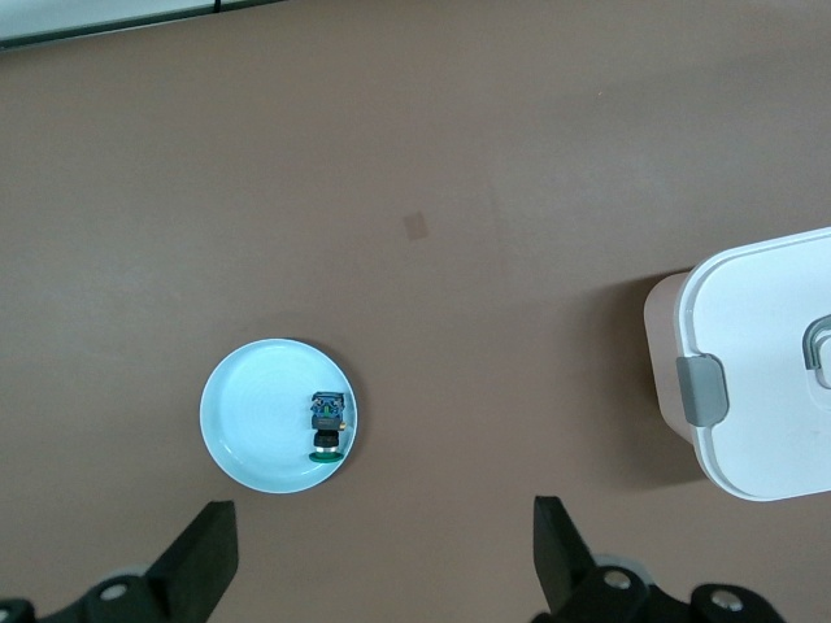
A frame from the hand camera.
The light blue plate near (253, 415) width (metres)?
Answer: 0.184
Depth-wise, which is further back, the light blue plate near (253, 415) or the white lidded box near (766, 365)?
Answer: light blue plate
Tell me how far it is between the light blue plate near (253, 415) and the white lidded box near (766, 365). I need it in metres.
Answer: 0.536
